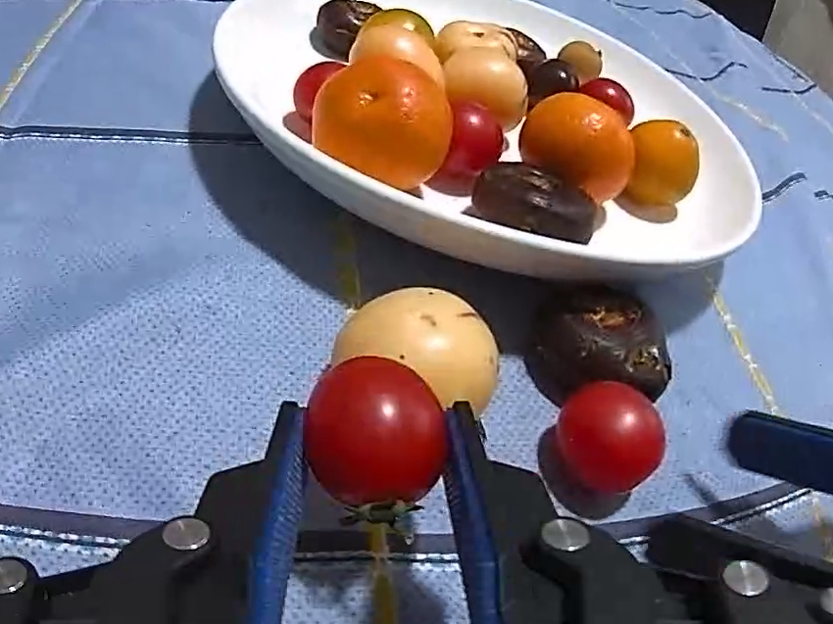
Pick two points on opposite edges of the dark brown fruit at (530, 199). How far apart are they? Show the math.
Actual size ≈ 4.4 cm
Endpoints: (476, 181), (599, 222)
Size in pixels = √((599 − 476)² + (222 − 181)²) = 130 px
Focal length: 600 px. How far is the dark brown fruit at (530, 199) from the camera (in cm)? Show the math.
Depth = focal length × actual size / size in pixels = 600 × 4.4 / 130 = 20.3 cm
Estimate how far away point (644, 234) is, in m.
0.231
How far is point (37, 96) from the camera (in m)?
0.240
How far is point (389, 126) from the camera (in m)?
0.183
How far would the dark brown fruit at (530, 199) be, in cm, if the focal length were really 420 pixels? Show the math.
Depth = focal length × actual size / size in pixels = 420 × 4.4 / 130 = 14.2 cm
